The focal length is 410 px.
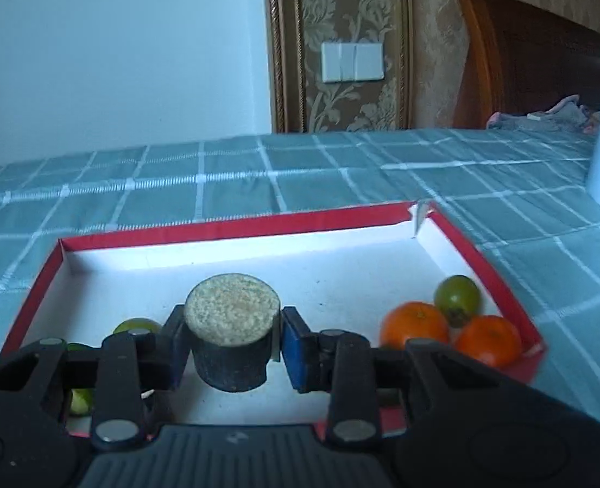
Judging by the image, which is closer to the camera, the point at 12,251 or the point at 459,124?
the point at 12,251

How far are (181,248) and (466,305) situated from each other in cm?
22.2

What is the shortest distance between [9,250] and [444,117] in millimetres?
1192

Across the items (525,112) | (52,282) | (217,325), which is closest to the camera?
(217,325)

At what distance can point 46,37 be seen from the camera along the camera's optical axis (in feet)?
2.035

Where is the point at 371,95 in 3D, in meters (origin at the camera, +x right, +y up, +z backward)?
(0.185, 0.361, -0.947)

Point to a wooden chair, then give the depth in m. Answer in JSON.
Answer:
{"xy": [525, 56], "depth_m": 1.109}

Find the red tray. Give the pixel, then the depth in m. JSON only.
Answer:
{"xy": [238, 225], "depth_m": 0.327}

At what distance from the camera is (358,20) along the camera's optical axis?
0.843 meters

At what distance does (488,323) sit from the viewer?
22.1cm

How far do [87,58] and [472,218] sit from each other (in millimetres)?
760

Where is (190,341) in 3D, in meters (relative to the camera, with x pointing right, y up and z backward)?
(-0.035, -0.033, -0.128)

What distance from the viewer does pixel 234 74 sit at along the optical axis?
0.842 meters

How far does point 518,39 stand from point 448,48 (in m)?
0.294

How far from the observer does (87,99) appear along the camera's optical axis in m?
0.721

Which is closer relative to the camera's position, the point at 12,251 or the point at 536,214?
the point at 12,251

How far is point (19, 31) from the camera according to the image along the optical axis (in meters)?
0.586

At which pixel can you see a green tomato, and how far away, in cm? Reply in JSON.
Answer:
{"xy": [456, 294], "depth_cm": 25.4}

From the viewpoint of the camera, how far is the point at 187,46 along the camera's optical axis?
2.512 ft

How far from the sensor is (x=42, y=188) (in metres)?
0.457
